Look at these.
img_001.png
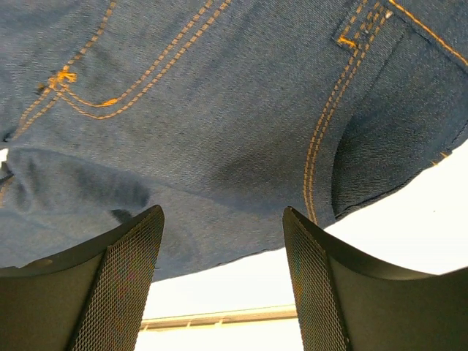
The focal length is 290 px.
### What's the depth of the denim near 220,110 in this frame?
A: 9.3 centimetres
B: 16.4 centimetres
B

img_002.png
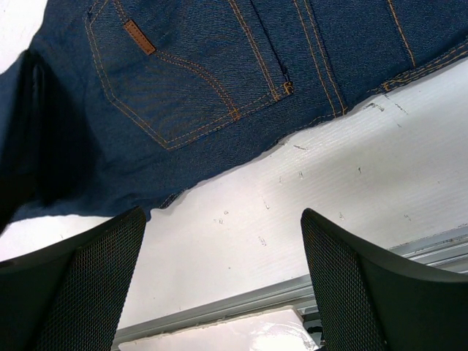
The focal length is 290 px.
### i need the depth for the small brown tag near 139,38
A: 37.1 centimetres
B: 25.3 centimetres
B

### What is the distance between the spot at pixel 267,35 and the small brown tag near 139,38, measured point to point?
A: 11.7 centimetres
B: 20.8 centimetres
A

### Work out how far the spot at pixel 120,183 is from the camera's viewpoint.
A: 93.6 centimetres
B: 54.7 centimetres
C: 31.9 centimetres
C

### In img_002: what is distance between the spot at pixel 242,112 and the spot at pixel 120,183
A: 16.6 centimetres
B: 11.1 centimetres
A

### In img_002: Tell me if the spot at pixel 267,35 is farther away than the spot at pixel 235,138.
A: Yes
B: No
B

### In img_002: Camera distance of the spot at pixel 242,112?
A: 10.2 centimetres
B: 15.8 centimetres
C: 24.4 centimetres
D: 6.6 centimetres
C

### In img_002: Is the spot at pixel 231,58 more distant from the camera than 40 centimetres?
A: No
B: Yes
A

